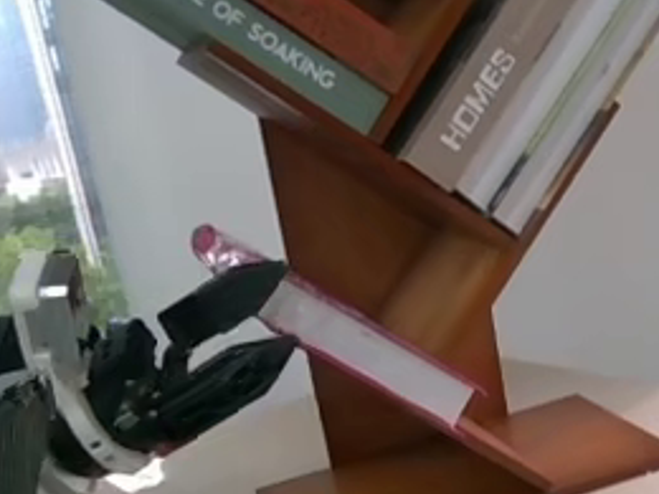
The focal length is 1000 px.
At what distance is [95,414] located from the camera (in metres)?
0.467

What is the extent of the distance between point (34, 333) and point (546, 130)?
12.94 inches

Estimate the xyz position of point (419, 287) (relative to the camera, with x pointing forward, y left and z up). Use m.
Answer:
(0.721, -0.064, -0.029)

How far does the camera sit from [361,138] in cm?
57.7

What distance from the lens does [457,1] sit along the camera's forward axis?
55.4cm

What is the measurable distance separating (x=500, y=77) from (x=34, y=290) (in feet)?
0.948

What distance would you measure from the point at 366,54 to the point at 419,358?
0.554 feet

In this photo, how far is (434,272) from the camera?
0.712 meters

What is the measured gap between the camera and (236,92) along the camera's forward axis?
61.7cm

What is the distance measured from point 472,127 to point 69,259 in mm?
247

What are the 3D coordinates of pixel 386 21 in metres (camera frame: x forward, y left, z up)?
(0.625, -0.035, 0.139)

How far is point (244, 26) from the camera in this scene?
0.531 metres

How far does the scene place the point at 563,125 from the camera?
2.021 ft

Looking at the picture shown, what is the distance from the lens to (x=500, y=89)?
58.8 centimetres

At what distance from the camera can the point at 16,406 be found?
0.095 m

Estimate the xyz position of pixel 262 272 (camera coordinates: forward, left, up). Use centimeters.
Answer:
(52.3, 3.5, -1.3)

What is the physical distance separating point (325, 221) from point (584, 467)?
10.18 inches
